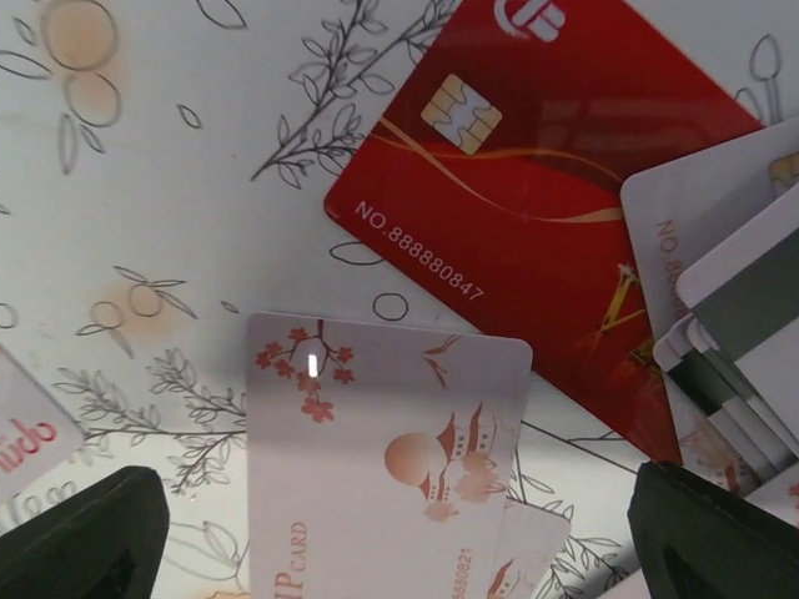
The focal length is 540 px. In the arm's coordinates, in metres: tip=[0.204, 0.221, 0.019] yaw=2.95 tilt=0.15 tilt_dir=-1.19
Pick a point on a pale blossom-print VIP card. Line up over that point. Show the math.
Pale blossom-print VIP card: at (385, 404)
Going straight down, the gripper lands at: (410, 451)
Gap right in the image ≈ -0.005 m
Gap up in the image ≈ 0.010 m
Image right, in the arm's axes = (cos(yaw), sin(yaw)) = (cos(2.95), sin(2.95)) = (-0.982, 0.190)
Image up, in the arm's axes = (-sin(yaw), cos(yaw)) = (-0.190, -0.982)
Move = gap right × image right + gap up × image up = -0.005 × (-0.982, 0.190) + 0.010 × (-0.190, -0.982) = (0.003, -0.011) m
Goal = tip + move = (0.204, 0.221) + (0.003, -0.011) = (0.207, 0.210) m
Length of the move = √(0.003² + (-0.011)²) = 0.011 m
Lined up to begin with (within 0.02 m)? 0.011 < 0.02, so yes
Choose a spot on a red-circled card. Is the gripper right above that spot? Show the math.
Red-circled card: at (554, 100)
Going straight down, the gripper lands at: (410, 451)
Gap right in the image ≈ 0.023 m
Gap up in the image ≈ 0.066 m
Image right, in the arm's axes = (cos(yaw), sin(yaw)) = (cos(2.95), sin(2.95)) = (-0.982, 0.190)
Image up, in the arm's axes = (-sin(yaw), cos(yaw)) = (-0.190, -0.982)
Move = gap right × image right + gap up × image up = 0.023 × (-0.982, 0.190) + 0.066 × (-0.190, -0.982) = (-0.035, -0.060) m
Goal = tip + move = (0.204, 0.221) + (-0.035, -0.060) = (0.169, 0.161) m
Length of the move = √((-0.035)² + (-0.060)²) = 0.069 m
Lined up (within 0.02 m)? 0.069 ≥ 0.02, so no
